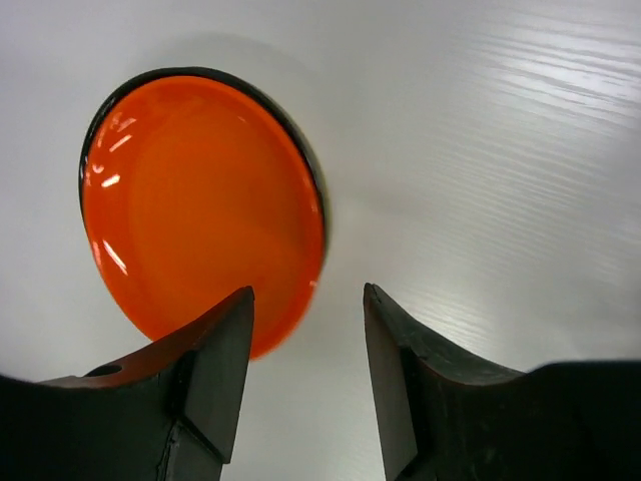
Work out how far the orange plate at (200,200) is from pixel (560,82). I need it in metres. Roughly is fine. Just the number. 0.20
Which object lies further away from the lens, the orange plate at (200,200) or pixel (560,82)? orange plate at (200,200)
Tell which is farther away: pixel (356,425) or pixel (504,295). pixel (356,425)
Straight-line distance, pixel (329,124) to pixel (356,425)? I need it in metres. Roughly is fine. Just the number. 0.19
